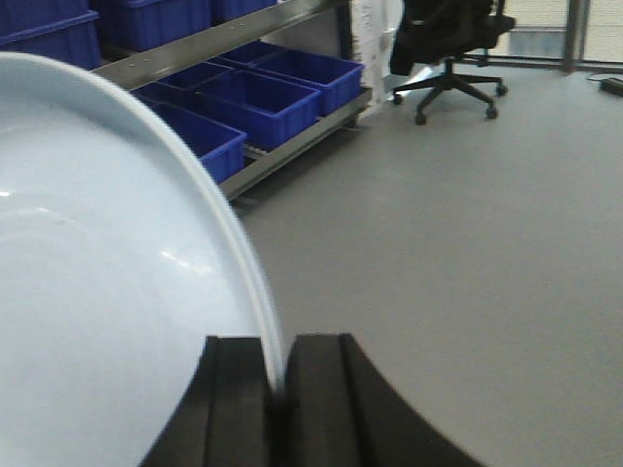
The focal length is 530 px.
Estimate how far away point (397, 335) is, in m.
1.538
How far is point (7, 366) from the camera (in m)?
0.199
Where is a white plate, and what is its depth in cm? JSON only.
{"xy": [89, 251], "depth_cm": 19.4}
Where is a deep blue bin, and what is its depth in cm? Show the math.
Location: (291, 111)
Edge pixels: (199, 95), (311, 125)
Span in the image = √((311 - 199)² + (125 - 95)²) = 116 px
Actual span ≈ 50.3 cm
Distance from the camera = focal length · actual span / span in the image = 530 · 50.3 / 116 = 229.8 cm
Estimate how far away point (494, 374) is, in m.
1.374
